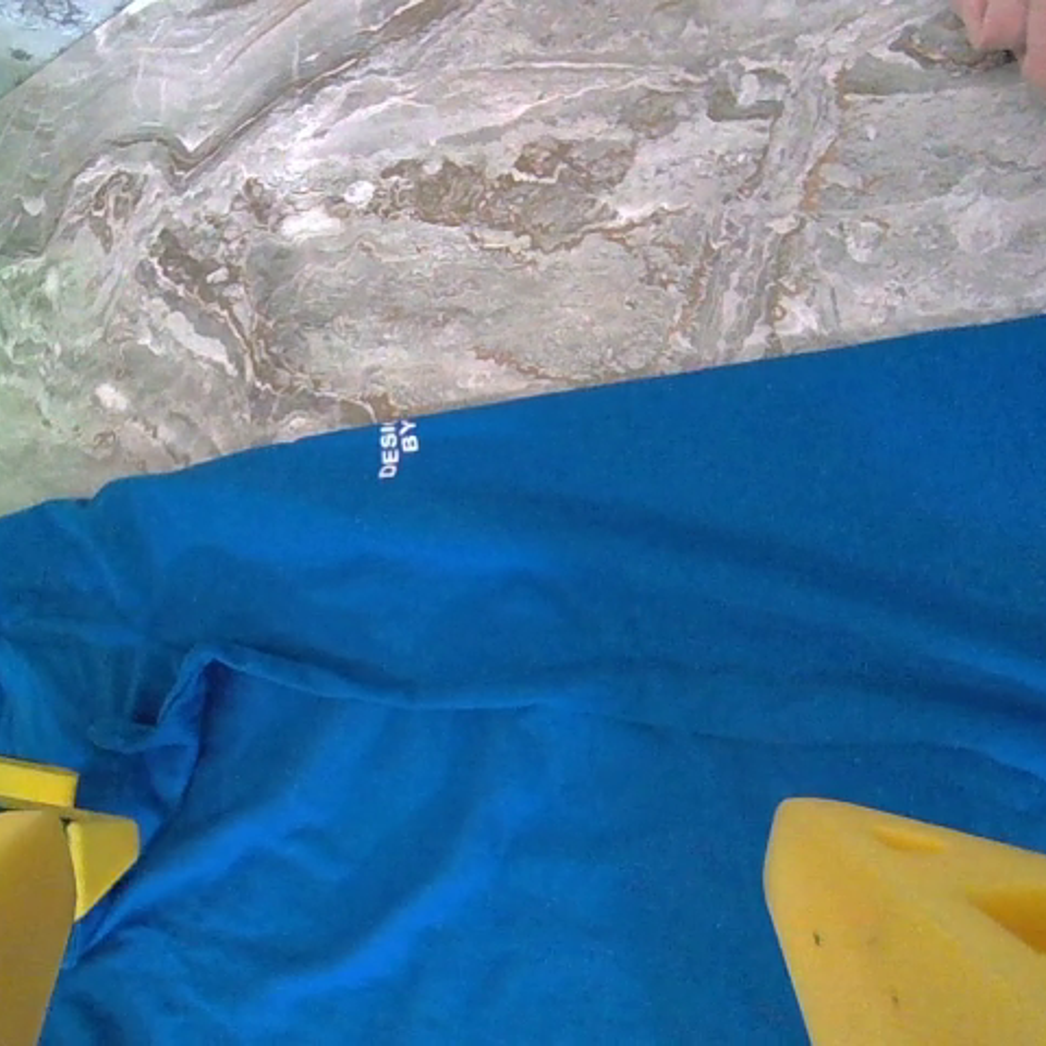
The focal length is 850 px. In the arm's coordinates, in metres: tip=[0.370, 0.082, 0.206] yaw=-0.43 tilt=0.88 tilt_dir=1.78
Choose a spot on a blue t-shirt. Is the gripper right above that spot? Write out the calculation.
Blue t-shirt: at (454, 702)
Where the gripper would land: (804, 761)
Error right in the picture ≈ -0.114 m
Error up in the picture ≈ 0.019 m
Picture right, in the arm's axes = (cos(yaw), sin(yaw)) = (cos(-0.43), sin(-0.43)) = (0.909, -0.417)
Picture up, in the arm's axes = (-sin(yaw), cos(yaw)) = (0.417, 0.909)
Move = error right × picture right + error up × picture up = -0.114 × (0.909, -0.417) + 0.019 × (0.417, 0.909) = (-0.096, 0.065) m
Goal = tip + move = (0.370, 0.082) + (-0.096, 0.065) = (0.274, 0.147) m
Distance to move = √((-0.096)² + 0.065²) = 0.116 m
Lined up (within 0.02 m)? 0.116 ≥ 0.02, so no
